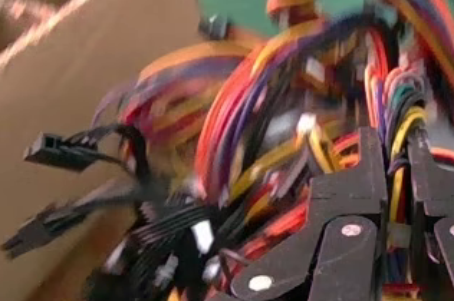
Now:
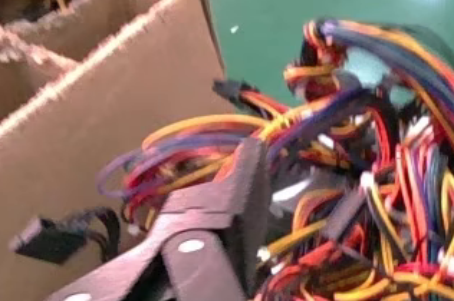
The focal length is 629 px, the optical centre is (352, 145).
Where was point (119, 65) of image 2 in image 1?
[100, 10]
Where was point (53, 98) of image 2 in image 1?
[36, 42]
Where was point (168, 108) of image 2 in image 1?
[151, 55]
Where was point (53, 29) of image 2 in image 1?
out of view
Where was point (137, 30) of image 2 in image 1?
out of view
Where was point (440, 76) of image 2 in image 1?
out of view
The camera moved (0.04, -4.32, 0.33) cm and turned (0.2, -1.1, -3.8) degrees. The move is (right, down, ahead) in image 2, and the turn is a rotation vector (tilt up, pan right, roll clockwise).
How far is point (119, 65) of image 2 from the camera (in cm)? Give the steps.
In image 1: (100, 10)
Lens distortion: small
With the camera's turn undone = (100, 10) rotated by (-0.2, 1.1, 3.8) degrees = (123, -3)
Shift in y = -3 - 65 = -68 px
Pixels from centre = -3 - 145 = -148 px
Depth = (focal length × move down - pixels from centre × move ahead) / shift = (629 × (-4.32) - (-148) × 0.33) / (-68) = (-2717.28 - (-48.84)) / (-68) = -2668.44 / (-68) = 39.2 cm
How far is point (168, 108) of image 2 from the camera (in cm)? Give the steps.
In image 1: (151, 55)
Lens distortion: small
With the camera's turn undone = (151, 55) rotated by (-0.2, 1.1, 3.8) degrees = (171, 45)
Shift in y = 45 - 108 = -63 px
Pixels from centre = 45 - 145 = -100 px
Depth = (focal length × move down - pixels from centre × move ahead) / shift = (629 × (-4.32) - (-100) × 0.33) / (-63) = (-2717.28 - (-33)) / (-63) = -2684.28 / (-63) = 42.6 cm
